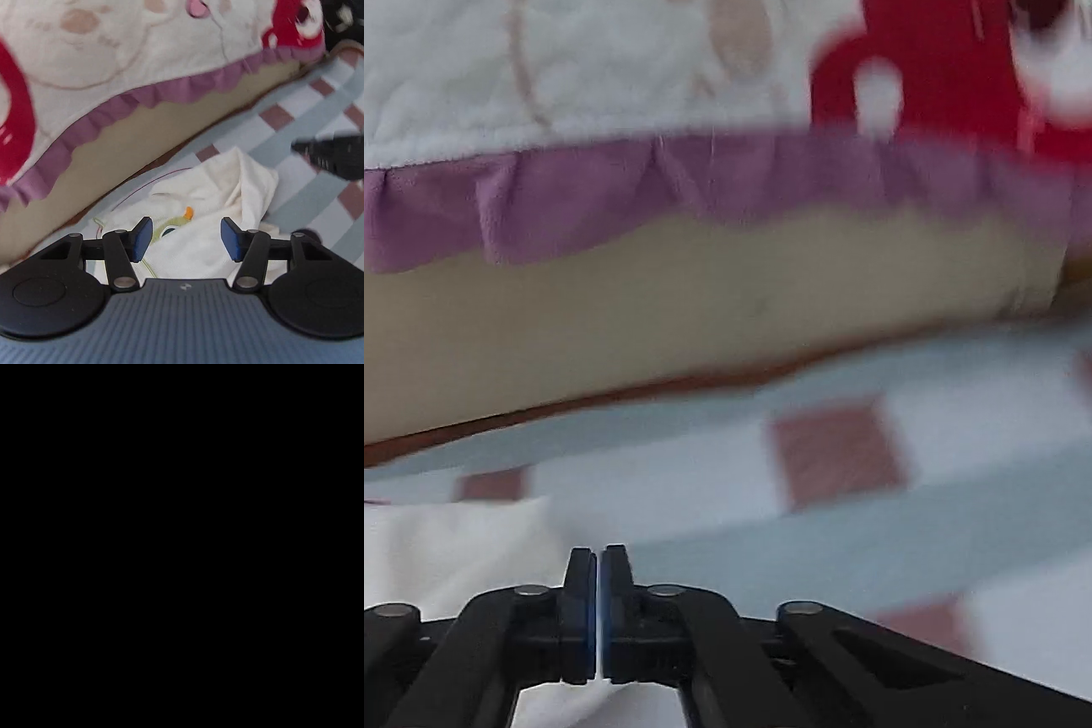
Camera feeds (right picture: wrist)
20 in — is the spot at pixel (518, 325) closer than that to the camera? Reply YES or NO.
YES.
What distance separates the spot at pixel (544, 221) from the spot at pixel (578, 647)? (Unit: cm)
Around 23.8 cm, point to point.
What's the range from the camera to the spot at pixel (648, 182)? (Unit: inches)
That's 11.6 in.
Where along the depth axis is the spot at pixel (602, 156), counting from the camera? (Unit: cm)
About 27.4 cm from the camera.
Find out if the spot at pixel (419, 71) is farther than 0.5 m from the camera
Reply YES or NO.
NO.
